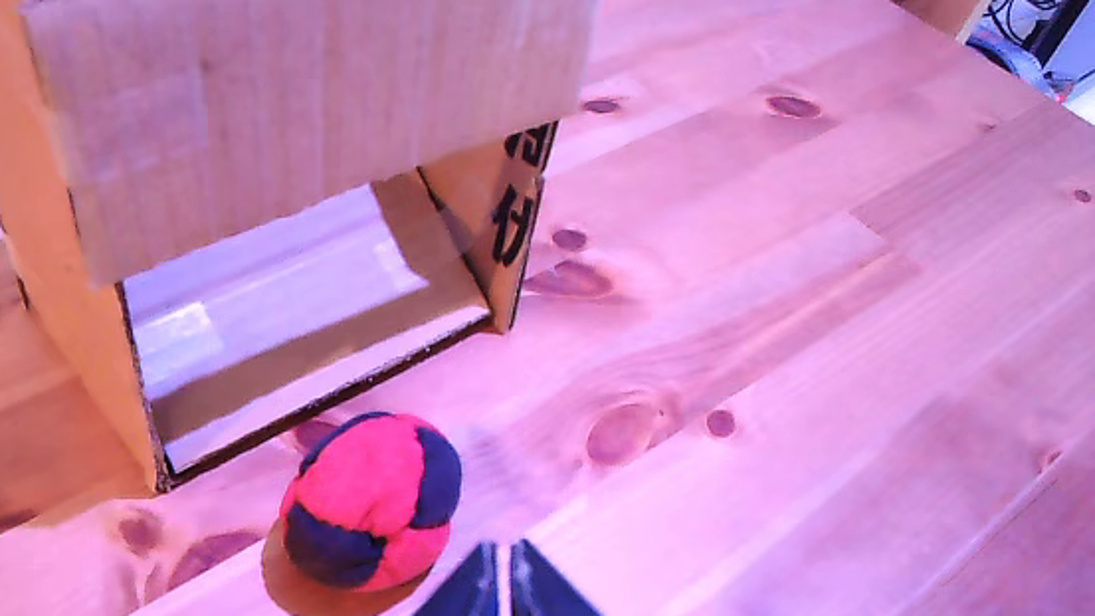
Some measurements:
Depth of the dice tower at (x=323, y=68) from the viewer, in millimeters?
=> 212 mm.
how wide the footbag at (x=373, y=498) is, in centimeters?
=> Looks like 4.9 cm.
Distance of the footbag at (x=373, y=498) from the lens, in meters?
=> I'd say 0.258 m.
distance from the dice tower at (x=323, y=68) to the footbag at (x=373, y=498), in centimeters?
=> Straight line: 11.8 cm.
